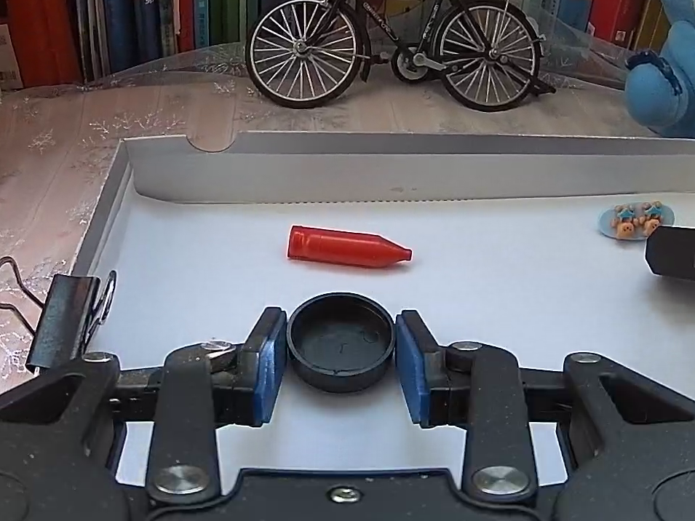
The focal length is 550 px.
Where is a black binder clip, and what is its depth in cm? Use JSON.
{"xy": [68, 319], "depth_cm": 13.5}
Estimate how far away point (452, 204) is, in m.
0.23
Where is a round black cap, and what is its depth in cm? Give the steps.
Location: (341, 340)
Edge pixels: (341, 292), (341, 394)
Size in pixels = 394 - 292 = 102 px
Actual size ≈ 3.2 cm
Depth = focal length × actual size / size in pixels = 550 × 3.2 / 102 = 17.3 cm
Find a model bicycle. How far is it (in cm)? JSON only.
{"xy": [396, 42], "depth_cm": 31.2}
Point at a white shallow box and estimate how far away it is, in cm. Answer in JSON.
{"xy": [174, 199], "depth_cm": 22.0}
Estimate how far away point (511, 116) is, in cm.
31.0
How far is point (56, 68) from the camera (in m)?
0.29
